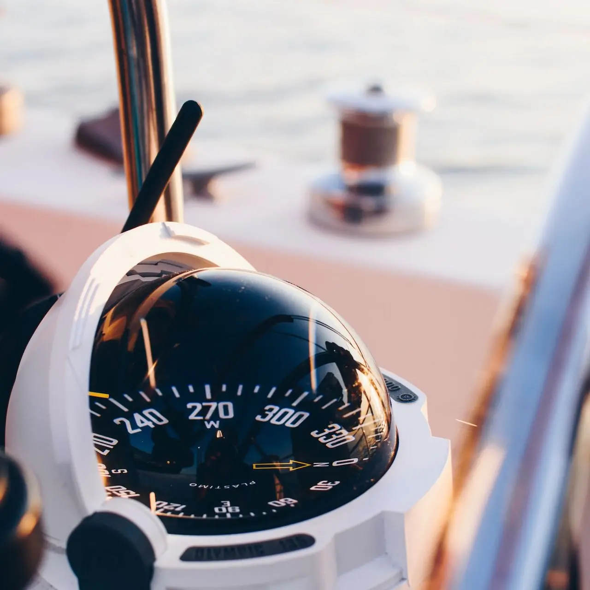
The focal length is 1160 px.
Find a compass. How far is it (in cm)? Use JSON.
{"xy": [235, 403], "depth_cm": 45.3}
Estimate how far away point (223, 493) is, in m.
0.455
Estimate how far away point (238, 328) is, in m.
0.460
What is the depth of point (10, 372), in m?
0.470
